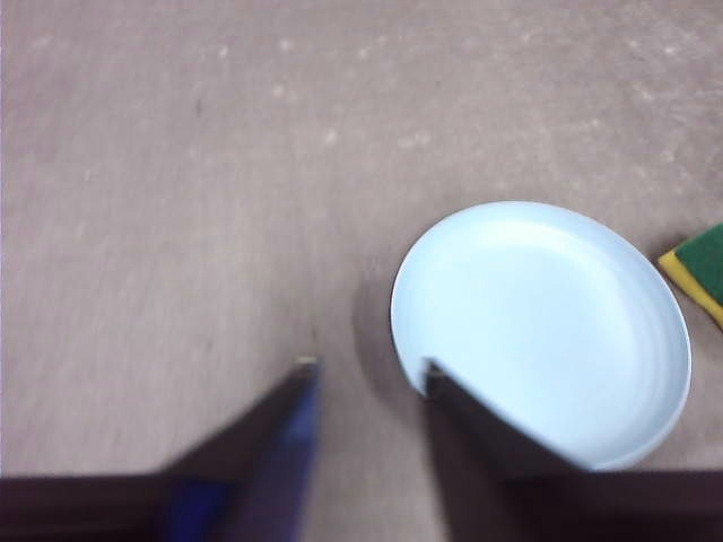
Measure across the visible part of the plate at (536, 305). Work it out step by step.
Physical size ≈ 20.1 cm
Edges: (406, 258), (687, 390)
Size in pixels = √((687 - 406)² + (390 - 258)²) = 310 px
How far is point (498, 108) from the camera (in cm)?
50.6
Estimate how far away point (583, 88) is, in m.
0.526
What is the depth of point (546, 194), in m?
0.447
